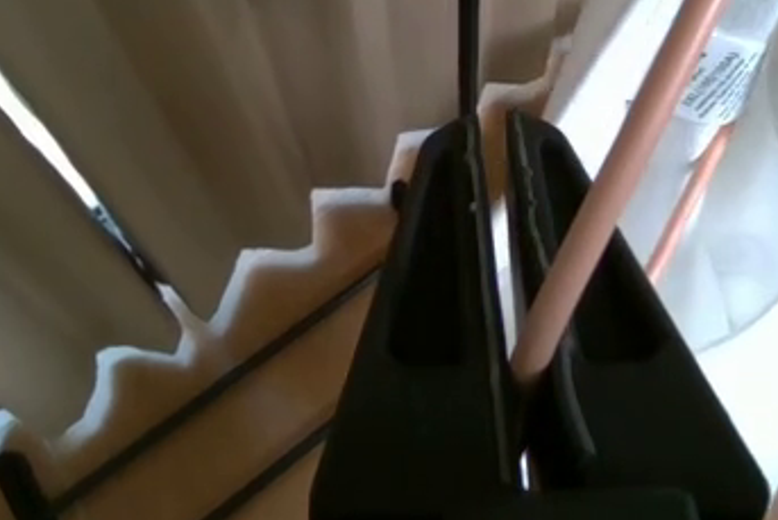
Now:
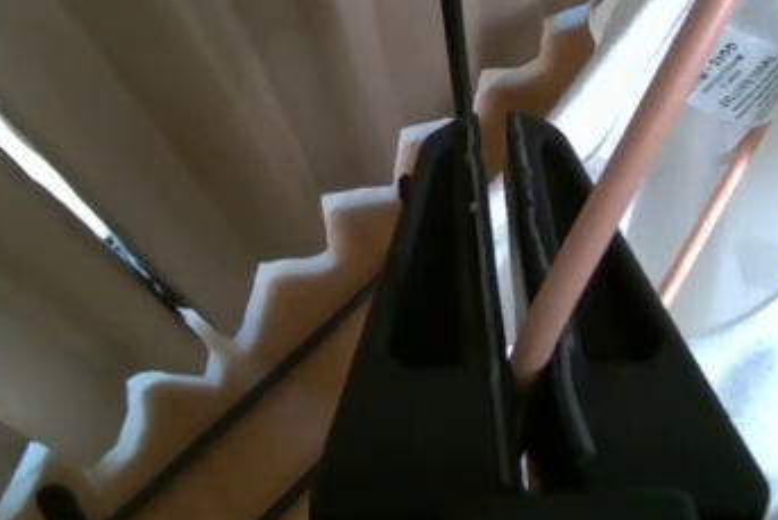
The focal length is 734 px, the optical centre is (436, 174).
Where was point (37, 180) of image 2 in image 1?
[31, 142]
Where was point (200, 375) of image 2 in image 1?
[171, 354]
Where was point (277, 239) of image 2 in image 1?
[263, 228]
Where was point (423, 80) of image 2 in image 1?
[426, 90]
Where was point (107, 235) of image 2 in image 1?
[96, 205]
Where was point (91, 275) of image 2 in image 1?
[74, 243]
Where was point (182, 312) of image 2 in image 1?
[160, 288]
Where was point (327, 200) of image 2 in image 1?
[317, 196]
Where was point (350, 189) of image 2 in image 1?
[342, 187]
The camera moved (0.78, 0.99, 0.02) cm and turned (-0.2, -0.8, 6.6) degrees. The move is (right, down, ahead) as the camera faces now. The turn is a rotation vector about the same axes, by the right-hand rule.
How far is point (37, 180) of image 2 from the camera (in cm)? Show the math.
In image 1: (31, 142)
Lens distortion: small
Without the rotation = (31, 142) rotated by (0.2, 0.8, -6.6) degrees = (43, 186)
Shift in x = 43 - 37 = 6 px, too small to triangulate
Estimated depth ≈ 76.6 cm
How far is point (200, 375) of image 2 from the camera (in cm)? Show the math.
In image 1: (171, 354)
Lens distortion: small
Without the rotation = (171, 354) rotated by (0.2, 0.8, -6.6) degrees = (205, 379)
Shift in x = 205 - 200 = 5 px, too small to triangulate
Estimated depth ≈ 119.0 cm
